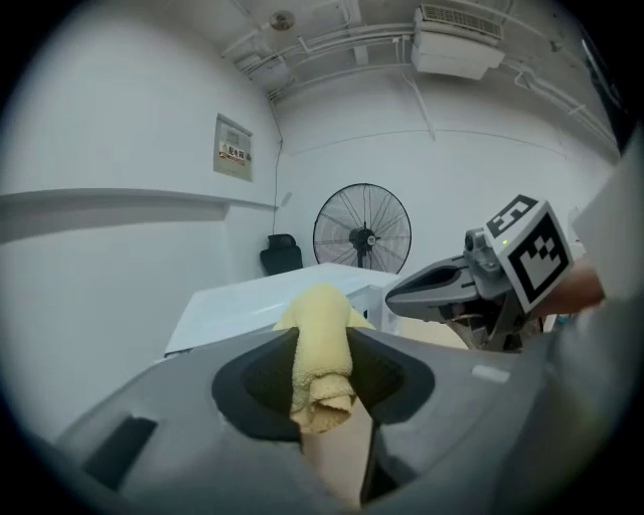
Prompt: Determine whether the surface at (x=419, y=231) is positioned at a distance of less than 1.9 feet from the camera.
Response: no

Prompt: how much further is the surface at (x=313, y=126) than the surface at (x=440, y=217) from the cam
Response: about 0.7 feet

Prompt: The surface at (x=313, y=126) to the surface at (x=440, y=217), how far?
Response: about 5.9 feet

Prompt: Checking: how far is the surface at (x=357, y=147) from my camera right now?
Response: about 4.8 feet

